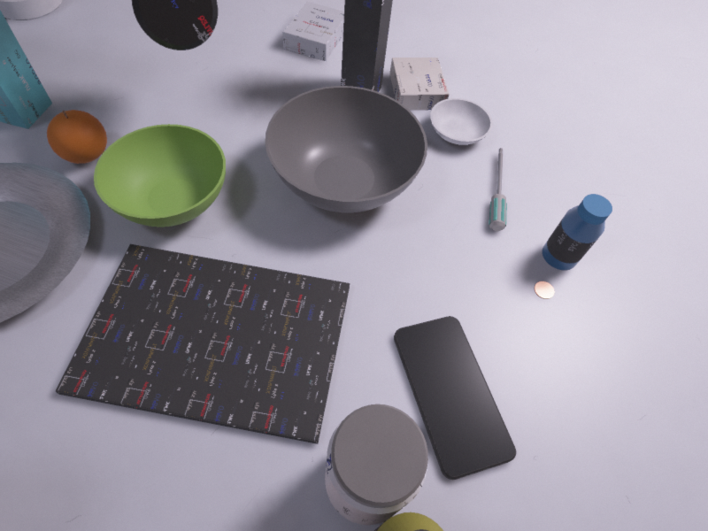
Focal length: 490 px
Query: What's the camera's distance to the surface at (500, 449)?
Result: 44.7 cm
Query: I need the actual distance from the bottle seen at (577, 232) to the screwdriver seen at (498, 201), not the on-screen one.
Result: 10.7 cm
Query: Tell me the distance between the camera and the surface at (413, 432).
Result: 34.7 cm
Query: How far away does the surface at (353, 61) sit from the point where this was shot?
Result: 64.6 cm
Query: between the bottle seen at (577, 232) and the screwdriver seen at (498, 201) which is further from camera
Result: the screwdriver
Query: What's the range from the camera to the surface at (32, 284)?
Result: 50.2 cm
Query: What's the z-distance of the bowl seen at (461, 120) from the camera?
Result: 68.6 cm
